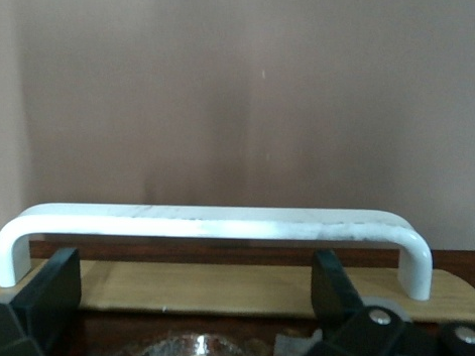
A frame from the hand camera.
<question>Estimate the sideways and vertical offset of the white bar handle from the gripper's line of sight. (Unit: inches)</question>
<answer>left by 1.7 inches; up by 1.0 inches</answer>
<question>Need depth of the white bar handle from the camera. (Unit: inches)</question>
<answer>6.2 inches</answer>
